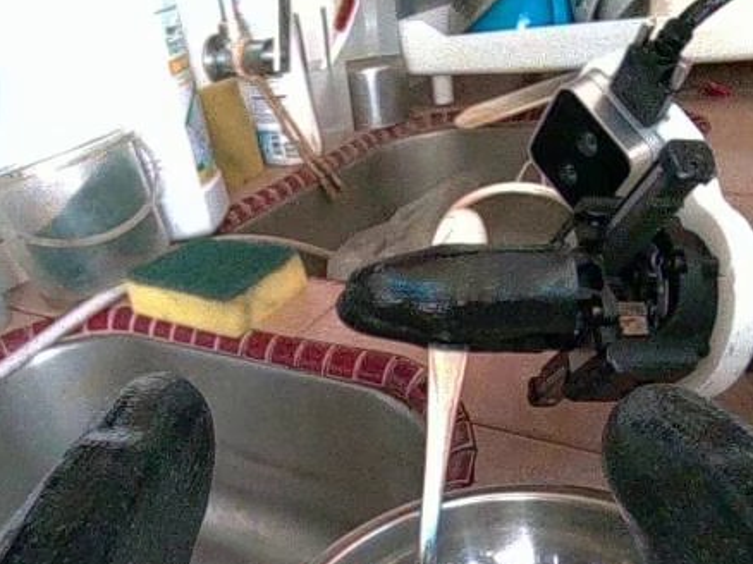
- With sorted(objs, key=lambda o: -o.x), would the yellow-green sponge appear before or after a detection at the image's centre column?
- After
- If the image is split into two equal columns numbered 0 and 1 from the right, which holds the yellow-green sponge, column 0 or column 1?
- Column 1
